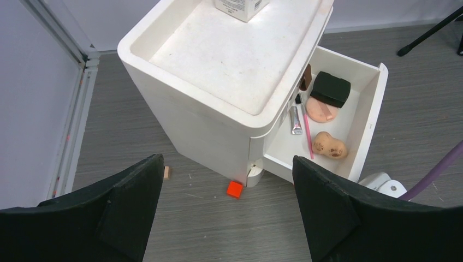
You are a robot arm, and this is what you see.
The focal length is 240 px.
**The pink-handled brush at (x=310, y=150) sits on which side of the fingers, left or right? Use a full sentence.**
To reach the pink-handled brush at (x=310, y=150), the hand has to go right.

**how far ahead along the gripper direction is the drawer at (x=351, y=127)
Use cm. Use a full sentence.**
Ignoring sideways offset, the drawer at (x=351, y=127) is ahead of the fingertips along the tool axis by 19.4 cm.

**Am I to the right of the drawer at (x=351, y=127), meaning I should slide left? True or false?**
False

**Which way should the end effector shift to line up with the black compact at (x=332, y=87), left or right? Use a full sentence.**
Horizontally, the black compact at (x=332, y=87) is offset from the gripper to the right.

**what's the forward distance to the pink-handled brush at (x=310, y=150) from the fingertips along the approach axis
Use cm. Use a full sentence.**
The forward distance from the fingertips along the tool axis to the pink-handled brush at (x=310, y=150) is 15.5 cm.

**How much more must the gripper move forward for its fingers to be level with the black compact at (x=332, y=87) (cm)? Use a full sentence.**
The axial distance from the jaws to the black compact at (x=332, y=87) is 25.9 cm.

